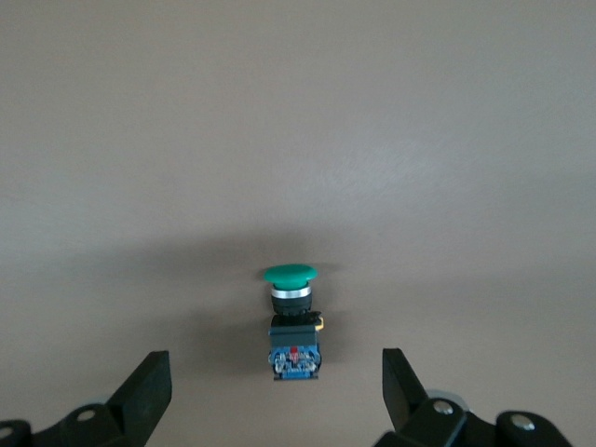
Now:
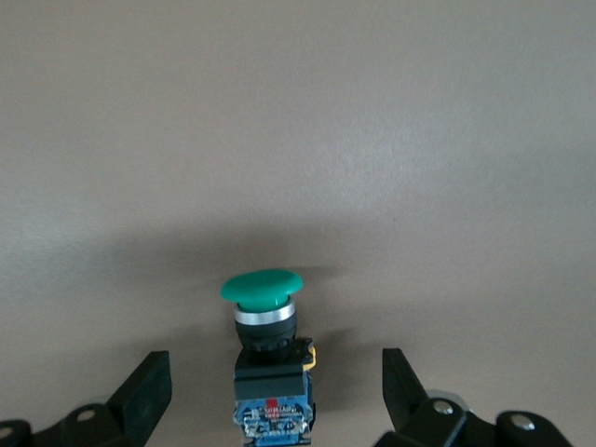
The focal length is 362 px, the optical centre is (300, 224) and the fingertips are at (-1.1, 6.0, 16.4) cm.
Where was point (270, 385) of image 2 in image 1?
[293, 338]
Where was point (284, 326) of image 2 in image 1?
[304, 300]
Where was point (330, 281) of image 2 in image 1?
[334, 274]
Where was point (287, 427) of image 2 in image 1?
[303, 366]
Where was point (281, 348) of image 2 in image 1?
[301, 315]
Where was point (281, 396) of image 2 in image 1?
[300, 345]
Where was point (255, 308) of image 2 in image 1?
[285, 287]
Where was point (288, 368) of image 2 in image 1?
[305, 327]
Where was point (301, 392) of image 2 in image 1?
[313, 343]
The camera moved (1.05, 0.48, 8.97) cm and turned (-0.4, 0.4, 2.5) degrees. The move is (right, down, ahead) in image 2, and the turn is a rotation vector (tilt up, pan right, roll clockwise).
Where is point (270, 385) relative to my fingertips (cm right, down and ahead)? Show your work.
Same point in image 1: (293, 338)
Lens distortion: small
Without the rotation = (293, 338) rotated by (0.4, -0.4, -2.5) degrees = (295, 335)
Parallax in y = 335 - 385 = -50 px
Pixels from centre = 335 - 224 = 111 px
Depth = (focal length * move down - pixels from centre * move ahead) / parallax = (362 * 0.48 - 111 * 8.97) / (-50) = (173.76 - 995.67) / (-50) = -821.91 / (-50) = 16.4 cm
Right of the camera = (x - centre x) * depth / focal length = (270 - 300) * 16.4 / 362 = -1.4 cm
Down from the camera = (y - centre y) * depth / focal length = (385 - 224) * 16.4 / 362 = 7.3 cm
From the fingertips = (right, down, depth) - fingertips = (-1.4, 7.3, 16.4) - (-1.1, 6.0, 16.4) = (-0.3, 1.3, 0.0) cm
Is that point where the fingertips would close? maybe
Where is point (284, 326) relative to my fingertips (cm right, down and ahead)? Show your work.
Same point in image 1: (304, 300)
Lens distortion: small
Without the rotation = (304, 300) rotated by (0.4, -0.4, -2.5) degrees = (305, 297)
Parallax in y = 297 - 326 = -29 px
Pixels from centre = 297 - 224 = 73 px
Depth = (focal length * move down - pixels from centre * move ahead) / parallax = (362 * 0.48 - 73 * 8.97) / (-29) = (173.76 - 654.81) / (-29) = -481.05 / (-29) = 16.6 cm
Right of the camera = (x - centre x) * depth / focal length = (284 - 300) * 16.6 / 362 = -0.7 cm
Down from the camera = (y - centre y) * depth / focal length = (326 - 224) * 16.6 / 362 = 4.7 cm
From the fingertips = (right, down, depth) - fingertips = (-0.7, 4.7, 16.6) - (-1.1, 6.0, 16.4) = (0.4, -1.3, 0.2) cm
Is that point where the fingertips would close? maybe
